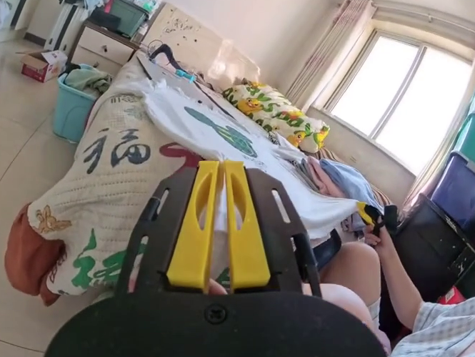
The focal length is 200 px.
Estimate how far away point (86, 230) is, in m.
0.210
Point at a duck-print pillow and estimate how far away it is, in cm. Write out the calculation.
Position in the image: (265, 105)
Edge pixels: (235, 85), (322, 145)
Apparent size = √((322 − 235)² + (145 − 85)²) = 106 px
Real size ≈ 115.9 cm
Distance from the camera = focal length × real size ÷ apparent size = 200 × 115.9 ÷ 106 = 218.7 cm
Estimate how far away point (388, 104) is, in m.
1.988
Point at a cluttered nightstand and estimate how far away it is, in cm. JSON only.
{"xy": [101, 48], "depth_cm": 158.5}
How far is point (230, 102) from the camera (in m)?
2.216
